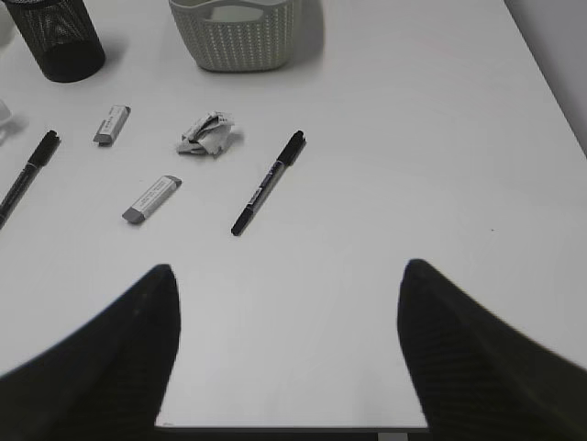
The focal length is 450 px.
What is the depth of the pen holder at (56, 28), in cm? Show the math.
Physical size ≈ 7.7 cm
Edges: (28, 47), (88, 15)
Apparent size = √((88 - 28)² + (47 - 15)²) = 68 px
Distance = focal length · physical size / apparent size = 450 · 7.7 / 68 = 51.0 cm
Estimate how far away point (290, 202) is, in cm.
42.5
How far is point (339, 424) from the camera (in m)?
0.309
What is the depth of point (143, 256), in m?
0.395
